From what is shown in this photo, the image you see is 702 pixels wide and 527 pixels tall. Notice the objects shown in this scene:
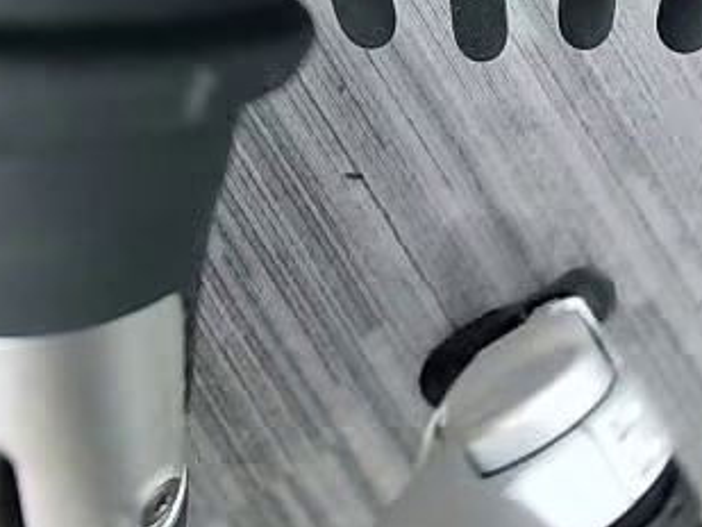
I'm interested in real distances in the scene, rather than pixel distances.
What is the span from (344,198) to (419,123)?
92mm

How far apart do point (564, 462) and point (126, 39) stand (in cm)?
30.4

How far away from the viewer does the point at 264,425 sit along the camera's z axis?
25.39 inches

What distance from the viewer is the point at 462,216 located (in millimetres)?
611

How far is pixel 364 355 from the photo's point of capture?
0.630m

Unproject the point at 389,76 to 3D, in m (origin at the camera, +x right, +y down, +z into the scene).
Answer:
(0.033, -0.162, 0.611)

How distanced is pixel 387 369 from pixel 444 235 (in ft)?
0.410

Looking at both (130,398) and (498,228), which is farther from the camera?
(498,228)

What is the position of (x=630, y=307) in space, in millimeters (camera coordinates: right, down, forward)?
(240, 39, 598)

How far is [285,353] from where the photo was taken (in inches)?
25.14

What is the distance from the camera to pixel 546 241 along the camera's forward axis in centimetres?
60.4

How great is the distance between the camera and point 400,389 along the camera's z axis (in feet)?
2.060

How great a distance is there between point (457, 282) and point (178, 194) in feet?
1.842

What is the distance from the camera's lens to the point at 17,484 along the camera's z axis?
7.7 cm

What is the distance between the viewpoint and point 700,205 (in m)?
0.585

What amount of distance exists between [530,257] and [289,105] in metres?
0.246

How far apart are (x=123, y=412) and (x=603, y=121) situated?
22.96 inches

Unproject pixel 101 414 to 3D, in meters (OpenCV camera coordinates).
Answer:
(-0.024, 0.014, 0.075)

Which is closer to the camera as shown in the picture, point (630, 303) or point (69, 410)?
point (69, 410)

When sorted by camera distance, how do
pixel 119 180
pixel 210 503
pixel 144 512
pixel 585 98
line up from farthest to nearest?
pixel 210 503, pixel 585 98, pixel 144 512, pixel 119 180

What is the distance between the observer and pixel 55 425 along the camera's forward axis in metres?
0.073

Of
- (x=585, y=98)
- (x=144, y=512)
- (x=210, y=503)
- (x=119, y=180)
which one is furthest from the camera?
(x=210, y=503)

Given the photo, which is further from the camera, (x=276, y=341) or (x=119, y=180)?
(x=276, y=341)
